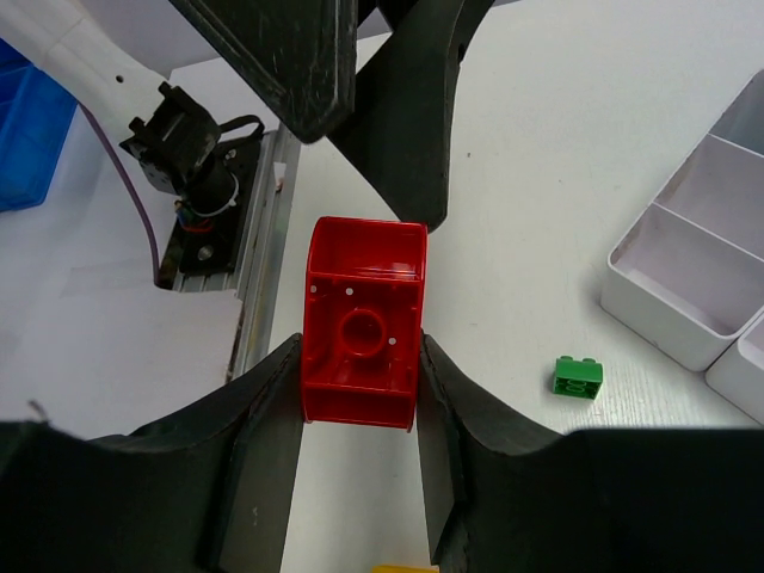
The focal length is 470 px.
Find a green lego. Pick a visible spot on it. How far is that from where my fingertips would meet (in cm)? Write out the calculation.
Where the fingertips would meet: pixel (362, 345), depth ≈ 14.9 cm
Green lego: pixel (577, 379), depth ≈ 33.0 cm
Forward = object depth - fingertip depth = 33.0 - 14.9 = 18.1 cm
Right of the fingertips ≈ 14.4 cm
Down from the fingertips ≈ 4.4 cm
Distance = √(forward² + right² + down²) = √(18.1² + 14.4² + 4.4²) = 23.5 cm
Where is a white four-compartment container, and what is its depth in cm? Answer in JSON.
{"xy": [685, 269], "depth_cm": 34.5}
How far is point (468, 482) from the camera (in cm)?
6.6
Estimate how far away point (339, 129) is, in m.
0.191
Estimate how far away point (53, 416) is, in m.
0.502
